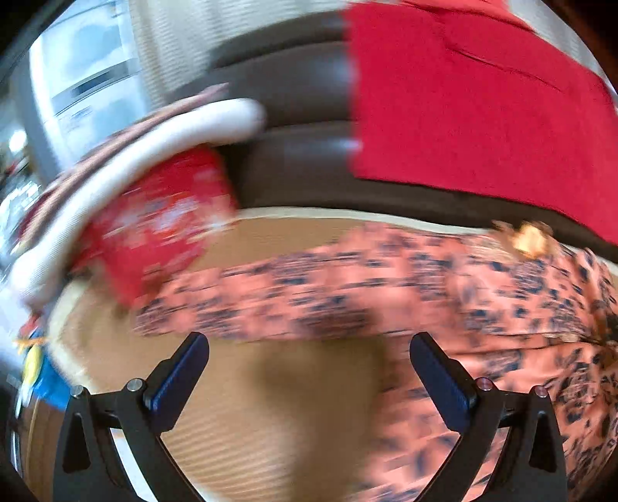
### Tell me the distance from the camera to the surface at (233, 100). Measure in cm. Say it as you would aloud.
thirty-six centimetres

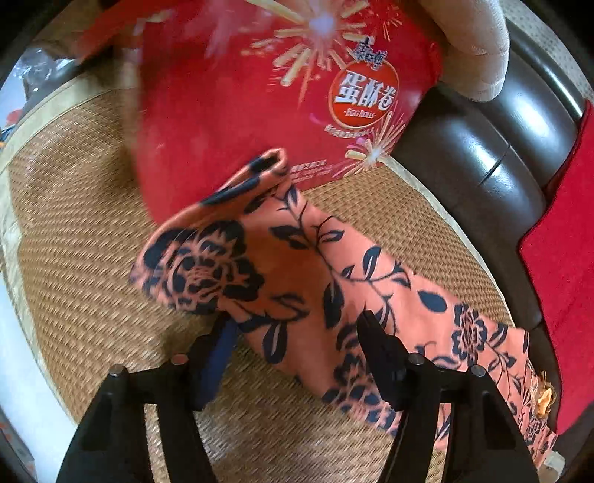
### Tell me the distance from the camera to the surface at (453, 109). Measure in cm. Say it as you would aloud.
twenty-three centimetres

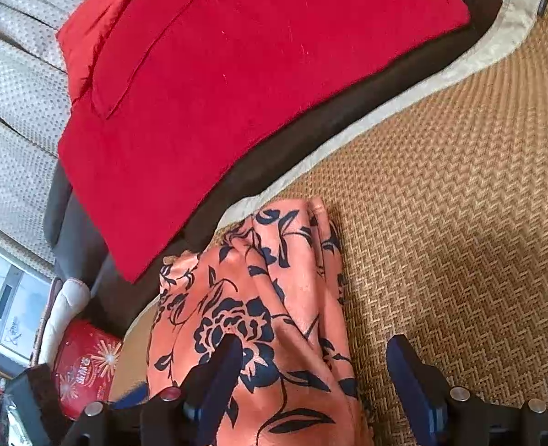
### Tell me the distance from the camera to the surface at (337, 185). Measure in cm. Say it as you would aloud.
twenty-nine centimetres

